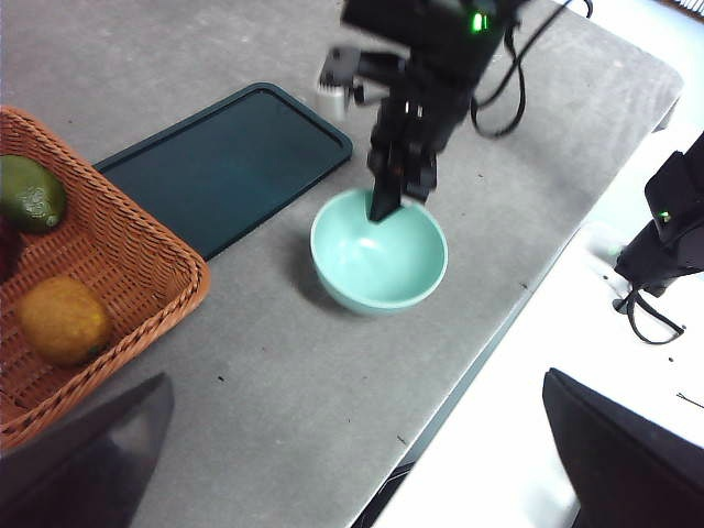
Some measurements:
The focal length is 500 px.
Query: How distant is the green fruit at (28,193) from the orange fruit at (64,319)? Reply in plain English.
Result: The segment joining the orange fruit at (64,319) and the green fruit at (28,193) has a length of 0.129 m.
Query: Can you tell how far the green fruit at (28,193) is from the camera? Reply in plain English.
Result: The camera depth at the green fruit at (28,193) is 0.418 m.
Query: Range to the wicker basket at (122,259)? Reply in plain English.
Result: The distance between the camera and the wicker basket at (122,259) comes out to 0.443 m.
